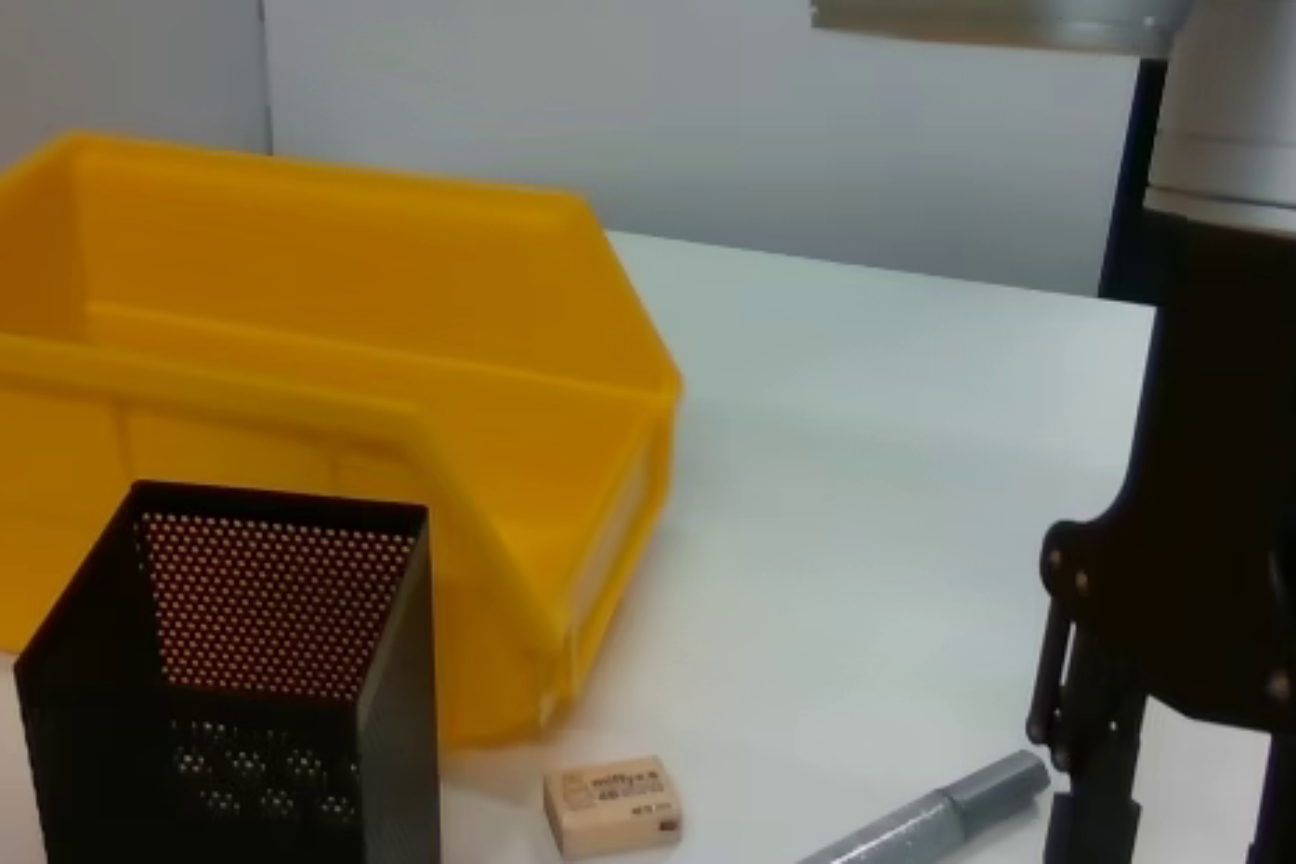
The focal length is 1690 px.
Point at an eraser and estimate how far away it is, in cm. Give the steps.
Position in the image: (606, 809)
Edges: (548, 817), (678, 798)
Size in the image = sqrt((678 - 548)^2 + (817 - 798)^2) = 131 px
True size: about 3.4 cm
Distance from the camera = focal length * true size / size in the image = 1690 * 3.4 / 131 = 43.9 cm
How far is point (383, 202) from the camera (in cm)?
52.7
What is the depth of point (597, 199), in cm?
81.8
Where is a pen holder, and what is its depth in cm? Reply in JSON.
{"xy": [291, 795], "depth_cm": 33.5}
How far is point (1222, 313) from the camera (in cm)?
26.1
